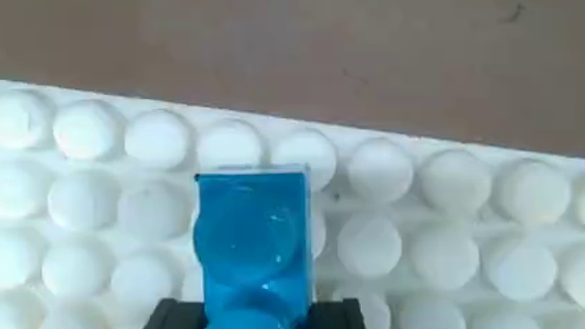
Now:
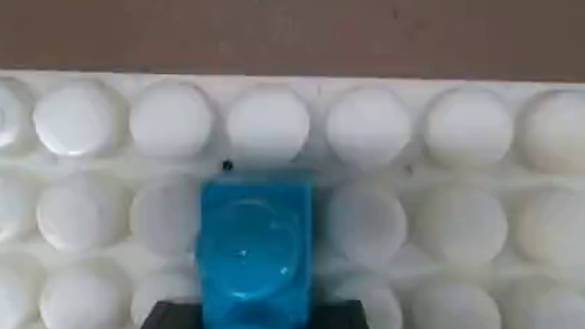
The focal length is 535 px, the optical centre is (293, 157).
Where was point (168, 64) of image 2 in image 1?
[163, 90]
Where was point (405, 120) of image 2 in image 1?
[333, 158]
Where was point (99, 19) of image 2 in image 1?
[113, 50]
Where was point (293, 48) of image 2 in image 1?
[262, 89]
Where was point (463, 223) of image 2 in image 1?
[369, 241]
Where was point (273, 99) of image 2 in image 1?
[234, 132]
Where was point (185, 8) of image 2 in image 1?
[180, 49]
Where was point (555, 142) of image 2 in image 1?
[445, 187]
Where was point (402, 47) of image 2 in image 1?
[347, 97]
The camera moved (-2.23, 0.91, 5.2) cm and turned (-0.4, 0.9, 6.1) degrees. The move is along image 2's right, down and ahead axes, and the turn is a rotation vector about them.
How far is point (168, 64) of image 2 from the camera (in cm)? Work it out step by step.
Match in image 1: (163, 90)
Lens distortion: small
Without the rotation = (163, 90) rotated by (0.4, -0.9, -6.1) degrees = (147, 101)
Parallax in y = 101 − 64 = 37 px
Pixels from centre = 101 − 157 = -56 px
Depth = (focal length × move down − pixels from centre × move ahead) ÷ parallax = (535 × 0.91 − (-56) × 5.2) ÷ 37 = (486.85 − (-291.2)) ÷ 37 = 778.05 ÷ 37 = 21.0 cm
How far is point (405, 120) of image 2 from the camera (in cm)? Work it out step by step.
Match in image 1: (333, 158)
Lens distortion: small
Without the rotation = (333, 158) rotated by (0.4, -0.9, -6.1) degrees = (324, 150)
Parallax in x = 324 − 405 = -81 px
Pixels from centre = 324 − 293 = 31 px
Depth = (focal length × move right − pixels from centre × move ahead) ÷ parallax = (535 × (-2.23) − 31 × 5.2) ÷ (-81) = (-1193.05 − 161.2) ÷ (-81) = -1354.25 ÷ (-81) = 16.7 cm
